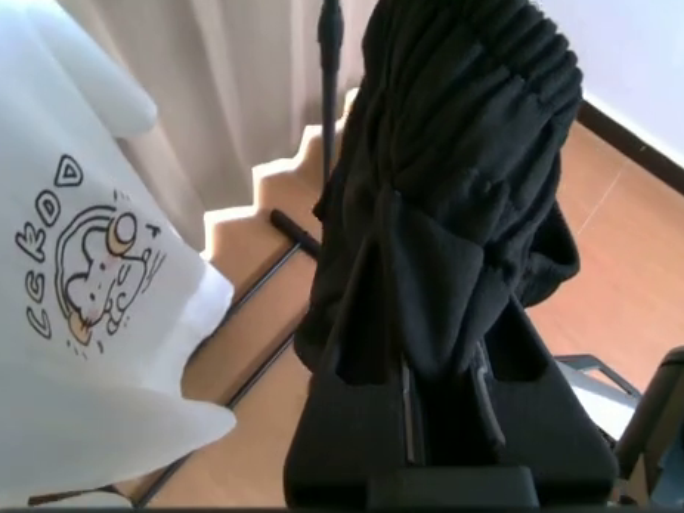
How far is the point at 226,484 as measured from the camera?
3.848 feet

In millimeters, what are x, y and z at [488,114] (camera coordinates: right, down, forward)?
(29, -28, 93)

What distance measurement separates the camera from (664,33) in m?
1.215

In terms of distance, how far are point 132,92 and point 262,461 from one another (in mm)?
913

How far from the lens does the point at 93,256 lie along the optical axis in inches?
21.03

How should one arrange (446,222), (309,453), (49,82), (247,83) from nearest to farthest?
(309,453)
(446,222)
(49,82)
(247,83)

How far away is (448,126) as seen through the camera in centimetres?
9.5

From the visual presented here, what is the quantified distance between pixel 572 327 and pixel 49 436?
130.3 cm

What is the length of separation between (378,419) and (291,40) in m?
1.024

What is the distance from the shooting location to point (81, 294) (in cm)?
52.3

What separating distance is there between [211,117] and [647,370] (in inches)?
51.41

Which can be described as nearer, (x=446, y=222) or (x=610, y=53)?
(x=446, y=222)

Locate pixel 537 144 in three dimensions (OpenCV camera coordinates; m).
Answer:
(0.042, -0.024, 0.100)

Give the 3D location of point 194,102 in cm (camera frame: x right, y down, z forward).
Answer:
(-26.7, -28.2, 90.9)

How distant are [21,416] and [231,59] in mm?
690

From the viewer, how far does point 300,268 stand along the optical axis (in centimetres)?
130.8

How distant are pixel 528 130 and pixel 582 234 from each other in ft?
5.103

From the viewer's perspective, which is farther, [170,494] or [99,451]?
[170,494]

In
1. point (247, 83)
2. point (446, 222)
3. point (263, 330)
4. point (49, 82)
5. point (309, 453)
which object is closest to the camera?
point (309, 453)

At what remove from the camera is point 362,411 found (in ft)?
0.265

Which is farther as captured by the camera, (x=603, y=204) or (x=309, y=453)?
(x=603, y=204)

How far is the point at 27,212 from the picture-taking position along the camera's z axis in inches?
16.78

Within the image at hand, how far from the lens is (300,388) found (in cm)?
124.2
